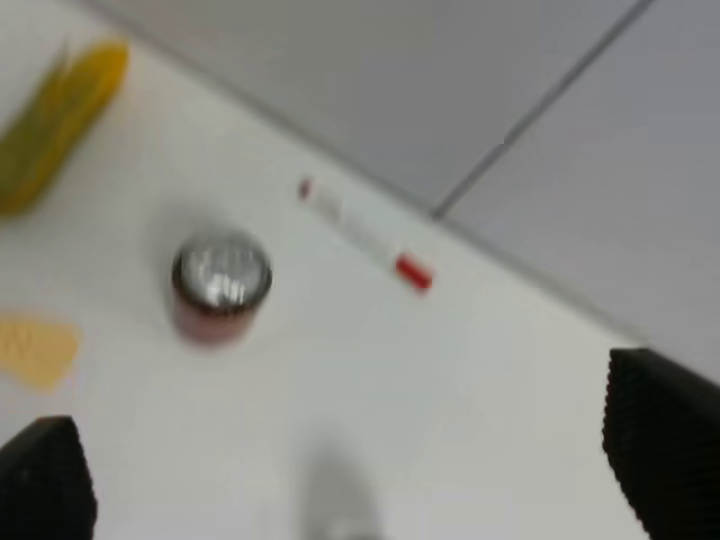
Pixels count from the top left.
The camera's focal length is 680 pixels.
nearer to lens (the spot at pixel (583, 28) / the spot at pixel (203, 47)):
The spot at pixel (583, 28)
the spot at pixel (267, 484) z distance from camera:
0.486 m
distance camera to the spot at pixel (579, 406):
0.589 m
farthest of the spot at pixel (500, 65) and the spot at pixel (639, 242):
The spot at pixel (639, 242)
